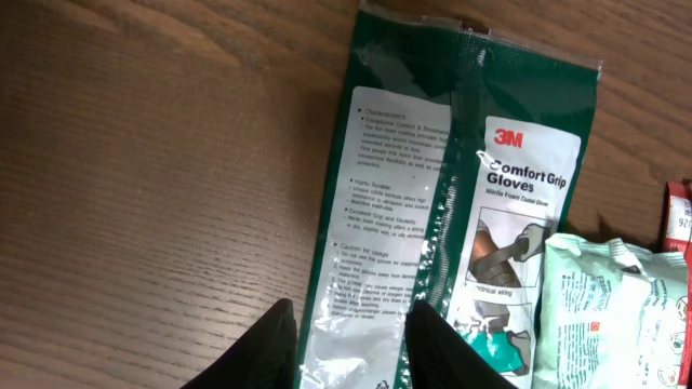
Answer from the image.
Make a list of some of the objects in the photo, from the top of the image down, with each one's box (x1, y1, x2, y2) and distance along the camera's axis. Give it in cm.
green glove package: [295, 4, 600, 389], 17.7 cm
white green plastic packet: [533, 234, 688, 389], 18.3 cm

